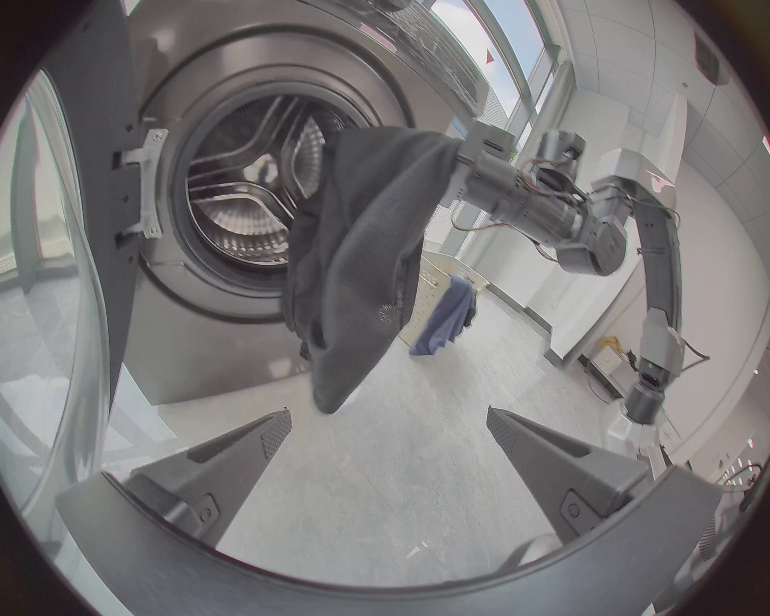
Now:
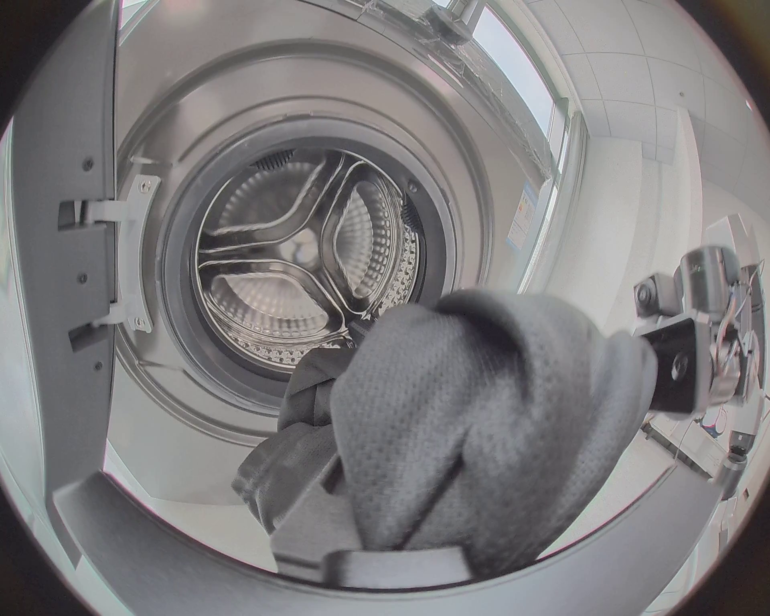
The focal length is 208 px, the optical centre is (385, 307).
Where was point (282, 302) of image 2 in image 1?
[247, 220]
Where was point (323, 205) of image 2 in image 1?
[281, 133]
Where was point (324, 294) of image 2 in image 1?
[284, 210]
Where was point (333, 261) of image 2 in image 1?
[291, 181]
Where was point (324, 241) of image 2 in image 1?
[283, 163]
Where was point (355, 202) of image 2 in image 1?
[312, 127]
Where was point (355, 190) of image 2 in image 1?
[311, 118]
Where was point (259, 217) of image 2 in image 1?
[225, 147]
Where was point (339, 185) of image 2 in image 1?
[297, 114]
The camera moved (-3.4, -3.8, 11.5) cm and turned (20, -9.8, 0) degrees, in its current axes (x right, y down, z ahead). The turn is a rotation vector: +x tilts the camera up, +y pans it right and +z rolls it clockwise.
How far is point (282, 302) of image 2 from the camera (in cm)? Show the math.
Match in image 1: (247, 220)
Lens distortion: too large to triangulate
Estimated depth ≈ 46.3 cm
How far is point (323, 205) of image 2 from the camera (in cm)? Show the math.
Match in image 1: (281, 133)
Lens distortion: too large to triangulate
Estimated depth ≈ 41.7 cm
